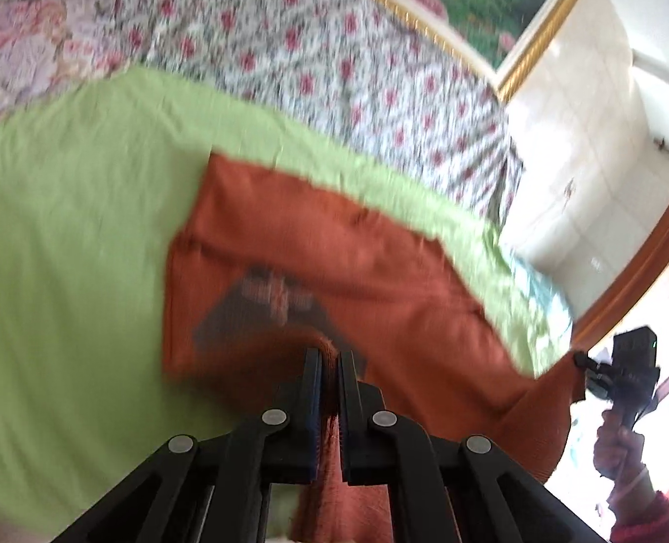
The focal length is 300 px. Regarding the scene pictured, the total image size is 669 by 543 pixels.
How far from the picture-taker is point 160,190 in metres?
0.336

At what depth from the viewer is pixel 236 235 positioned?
33.4 cm

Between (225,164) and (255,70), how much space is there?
0.326m

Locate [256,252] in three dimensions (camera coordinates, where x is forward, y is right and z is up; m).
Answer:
(0.333, -0.087, 0.021)

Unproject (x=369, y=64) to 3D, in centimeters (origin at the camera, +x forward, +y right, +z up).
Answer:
(61.2, 8.7, 50.3)

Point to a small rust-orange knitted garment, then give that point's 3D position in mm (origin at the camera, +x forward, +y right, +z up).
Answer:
(375, 265), at (459, 62, 10)

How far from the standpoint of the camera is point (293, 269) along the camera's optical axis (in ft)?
1.137

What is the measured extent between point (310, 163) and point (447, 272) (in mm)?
354

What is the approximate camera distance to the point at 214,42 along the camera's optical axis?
490 millimetres

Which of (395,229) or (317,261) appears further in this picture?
(395,229)

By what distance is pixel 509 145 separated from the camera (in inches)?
36.38

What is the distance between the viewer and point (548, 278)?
170.2cm

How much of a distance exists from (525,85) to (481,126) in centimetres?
43.8

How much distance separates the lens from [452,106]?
0.773 meters

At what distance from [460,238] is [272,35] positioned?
2.405ft

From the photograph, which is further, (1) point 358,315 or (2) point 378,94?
(2) point 378,94

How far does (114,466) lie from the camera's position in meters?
0.130

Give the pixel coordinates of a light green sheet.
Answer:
(54, 255)

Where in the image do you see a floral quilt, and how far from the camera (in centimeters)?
[311,62], 57.2 centimeters

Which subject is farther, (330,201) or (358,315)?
(330,201)
